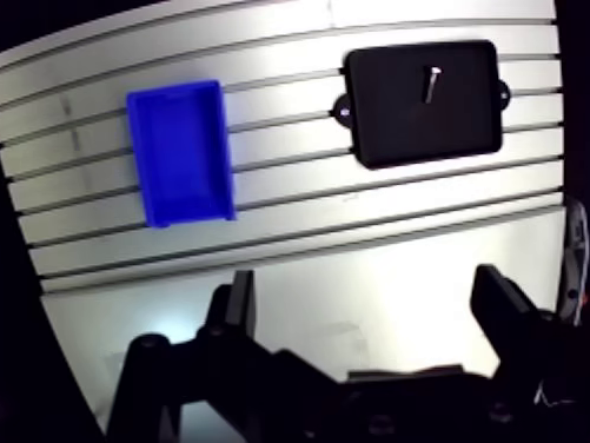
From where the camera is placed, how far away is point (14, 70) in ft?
1.591

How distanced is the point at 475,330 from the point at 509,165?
0.262 m

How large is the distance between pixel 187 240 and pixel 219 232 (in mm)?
44

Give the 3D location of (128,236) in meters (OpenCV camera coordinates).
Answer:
(-0.221, 0.019, 0.574)

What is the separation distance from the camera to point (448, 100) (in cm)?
54.2

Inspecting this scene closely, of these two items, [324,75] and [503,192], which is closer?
[324,75]

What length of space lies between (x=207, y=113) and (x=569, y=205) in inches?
21.67

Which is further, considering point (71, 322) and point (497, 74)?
point (71, 322)

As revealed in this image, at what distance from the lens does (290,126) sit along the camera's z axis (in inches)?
21.49

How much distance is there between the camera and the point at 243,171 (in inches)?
22.14

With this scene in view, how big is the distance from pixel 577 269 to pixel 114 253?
2.310ft

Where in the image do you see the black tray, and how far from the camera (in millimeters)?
(413,134), 554 millimeters

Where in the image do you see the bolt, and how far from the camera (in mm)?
(433, 79), 523 mm

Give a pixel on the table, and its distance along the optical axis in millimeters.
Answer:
[296,242], 598 millimeters

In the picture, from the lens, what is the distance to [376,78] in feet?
1.729

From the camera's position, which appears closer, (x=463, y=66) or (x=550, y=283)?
(x=463, y=66)

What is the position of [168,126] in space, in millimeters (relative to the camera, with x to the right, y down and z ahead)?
(-154, -116, 530)

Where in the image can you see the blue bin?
[180,147]

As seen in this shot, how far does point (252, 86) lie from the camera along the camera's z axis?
53.1cm

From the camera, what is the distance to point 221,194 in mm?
560

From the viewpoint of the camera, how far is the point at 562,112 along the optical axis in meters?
0.564
